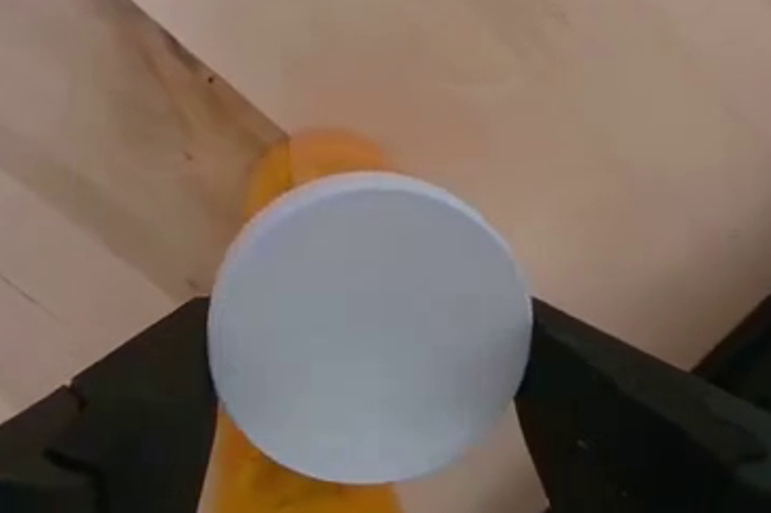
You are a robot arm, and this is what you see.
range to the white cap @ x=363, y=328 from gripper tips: 0.9 inches
